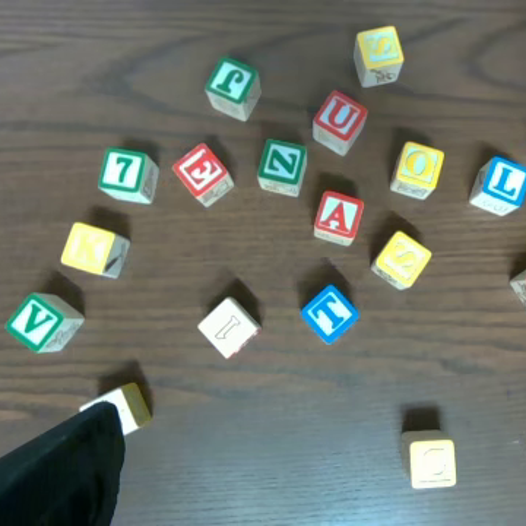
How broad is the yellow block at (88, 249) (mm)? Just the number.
30
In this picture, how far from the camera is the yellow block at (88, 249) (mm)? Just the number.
326
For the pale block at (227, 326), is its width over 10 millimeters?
yes
